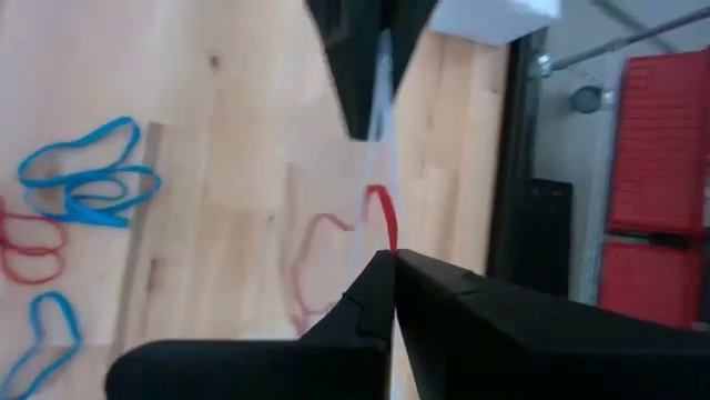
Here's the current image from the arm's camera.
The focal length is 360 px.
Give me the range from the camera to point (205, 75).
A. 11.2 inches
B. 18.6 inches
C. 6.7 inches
A
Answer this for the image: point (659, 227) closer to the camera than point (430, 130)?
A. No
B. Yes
A
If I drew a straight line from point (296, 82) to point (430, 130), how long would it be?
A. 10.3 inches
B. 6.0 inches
B
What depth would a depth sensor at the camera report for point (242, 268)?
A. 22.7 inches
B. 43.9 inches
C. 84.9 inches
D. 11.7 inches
D
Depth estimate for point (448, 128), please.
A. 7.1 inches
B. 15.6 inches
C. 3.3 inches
B
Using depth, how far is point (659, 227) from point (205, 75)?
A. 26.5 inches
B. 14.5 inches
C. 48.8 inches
C
